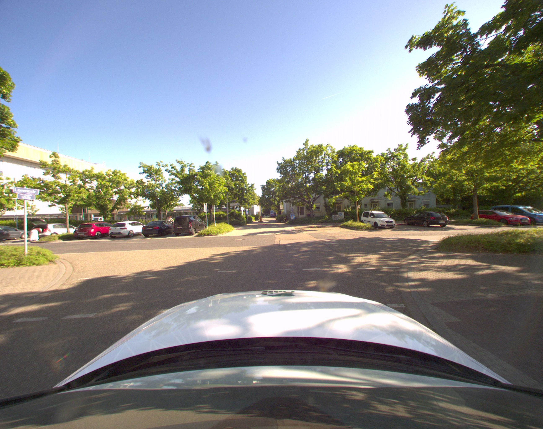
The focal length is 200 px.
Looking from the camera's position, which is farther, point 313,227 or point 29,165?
point 29,165

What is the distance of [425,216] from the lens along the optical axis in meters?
18.7

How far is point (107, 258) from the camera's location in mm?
8139

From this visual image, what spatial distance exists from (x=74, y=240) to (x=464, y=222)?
1432 inches

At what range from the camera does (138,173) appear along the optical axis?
86.4ft

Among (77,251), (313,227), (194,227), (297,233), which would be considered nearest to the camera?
(77,251)

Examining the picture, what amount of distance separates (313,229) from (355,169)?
6.77m

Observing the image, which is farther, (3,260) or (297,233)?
(297,233)

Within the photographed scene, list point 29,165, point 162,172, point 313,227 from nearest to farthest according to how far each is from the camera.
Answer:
point 313,227 < point 162,172 < point 29,165

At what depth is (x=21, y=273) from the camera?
20.1ft

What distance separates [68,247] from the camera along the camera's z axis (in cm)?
1256

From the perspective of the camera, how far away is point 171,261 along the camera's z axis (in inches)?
278

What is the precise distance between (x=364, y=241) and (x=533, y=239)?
207 inches

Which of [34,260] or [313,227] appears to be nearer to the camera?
[34,260]

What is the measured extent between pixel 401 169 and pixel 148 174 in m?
32.4

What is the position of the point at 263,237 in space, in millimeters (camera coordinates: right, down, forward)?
(-766, 1615, 13563)

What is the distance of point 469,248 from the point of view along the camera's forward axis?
7.08 metres

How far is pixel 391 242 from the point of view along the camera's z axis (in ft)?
31.9

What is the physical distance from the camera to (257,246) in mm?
9660

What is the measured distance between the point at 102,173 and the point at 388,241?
34.6 metres

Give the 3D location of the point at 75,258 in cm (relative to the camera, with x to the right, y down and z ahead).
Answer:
(-830, 186, 844)

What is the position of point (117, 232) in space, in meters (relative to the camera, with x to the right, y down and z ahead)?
(-13.94, 1.67, 17.92)

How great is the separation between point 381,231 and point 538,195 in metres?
31.1
